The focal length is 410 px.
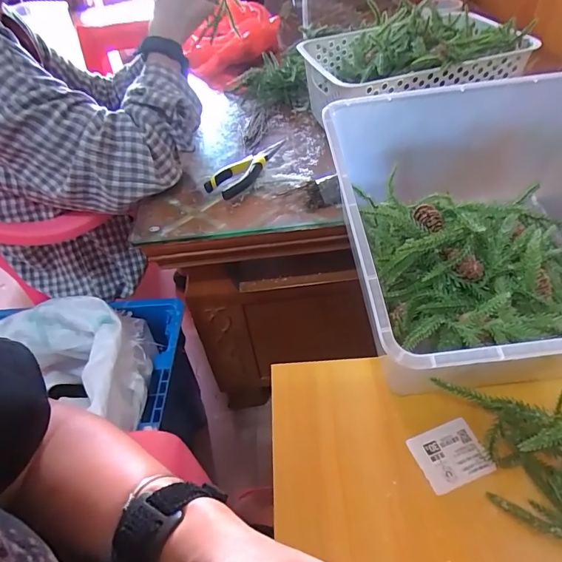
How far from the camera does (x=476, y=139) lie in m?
0.47

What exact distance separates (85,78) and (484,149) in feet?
2.50

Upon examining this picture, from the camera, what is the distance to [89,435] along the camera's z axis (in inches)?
11.67

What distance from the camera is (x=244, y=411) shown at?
0.97m

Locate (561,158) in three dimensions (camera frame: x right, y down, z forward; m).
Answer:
(0.326, -0.142, 0.478)

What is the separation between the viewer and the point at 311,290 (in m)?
0.67

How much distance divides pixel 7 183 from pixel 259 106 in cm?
44.9

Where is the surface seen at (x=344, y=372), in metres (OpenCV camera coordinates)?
(0.064, 0.091, 0.411)

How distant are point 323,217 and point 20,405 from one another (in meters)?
0.40

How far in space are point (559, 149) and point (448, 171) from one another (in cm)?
11.9

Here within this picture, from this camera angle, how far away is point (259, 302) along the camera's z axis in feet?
2.23

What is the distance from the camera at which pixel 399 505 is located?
1.088 feet

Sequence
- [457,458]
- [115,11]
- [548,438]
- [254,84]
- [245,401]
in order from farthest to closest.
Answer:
[115,11] → [245,401] → [254,84] → [457,458] → [548,438]

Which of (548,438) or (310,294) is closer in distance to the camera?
(548,438)

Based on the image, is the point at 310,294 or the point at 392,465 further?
the point at 310,294

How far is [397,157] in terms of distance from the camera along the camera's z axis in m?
0.49

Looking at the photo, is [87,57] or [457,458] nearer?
[457,458]

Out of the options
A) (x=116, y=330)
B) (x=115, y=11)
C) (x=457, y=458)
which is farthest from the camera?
(x=115, y=11)

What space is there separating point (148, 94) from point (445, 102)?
385mm

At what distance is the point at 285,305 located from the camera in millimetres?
698

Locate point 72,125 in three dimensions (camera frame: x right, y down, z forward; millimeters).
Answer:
(-276, -206, 545)

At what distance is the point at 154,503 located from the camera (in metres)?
0.24

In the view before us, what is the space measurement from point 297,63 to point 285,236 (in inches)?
17.04
